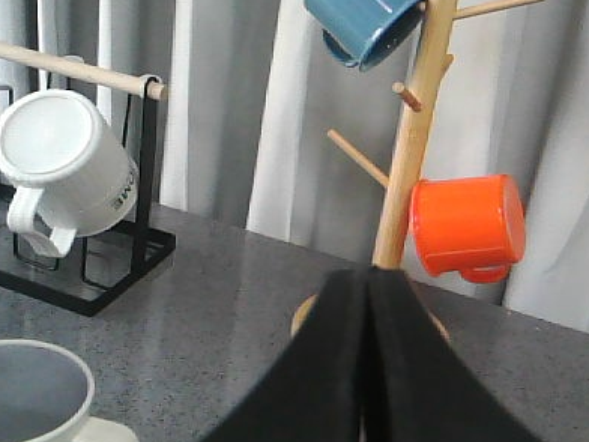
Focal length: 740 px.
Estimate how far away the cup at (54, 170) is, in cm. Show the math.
Physical size ≈ 11.5 cm
Edge pixels: (10, 107), (97, 232)
Apparent size = √((97 − 10)² + (232 − 107)²) = 152 px
Depth = focal length × physical size ÷ apparent size = 740 × 11.5 ÷ 152 = 56.0 cm
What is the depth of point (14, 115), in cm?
53.2
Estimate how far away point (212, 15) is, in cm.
71.8
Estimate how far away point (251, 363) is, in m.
0.563
